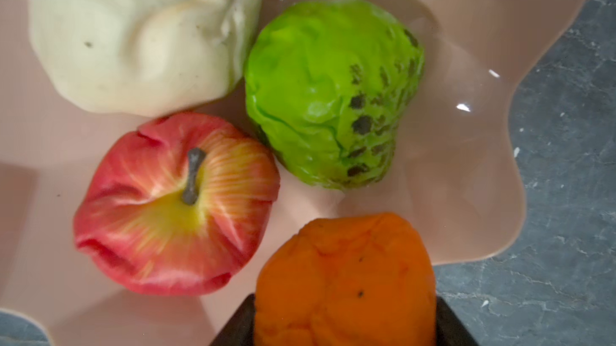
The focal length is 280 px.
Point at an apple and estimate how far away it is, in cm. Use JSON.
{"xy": [176, 200], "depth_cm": 9.2}
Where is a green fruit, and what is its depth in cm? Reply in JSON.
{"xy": [332, 90], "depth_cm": 8.5}
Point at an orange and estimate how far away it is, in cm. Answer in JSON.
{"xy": [345, 310], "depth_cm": 7.0}
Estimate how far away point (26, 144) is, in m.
0.119
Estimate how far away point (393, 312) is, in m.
0.070
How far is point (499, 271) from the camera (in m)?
0.231
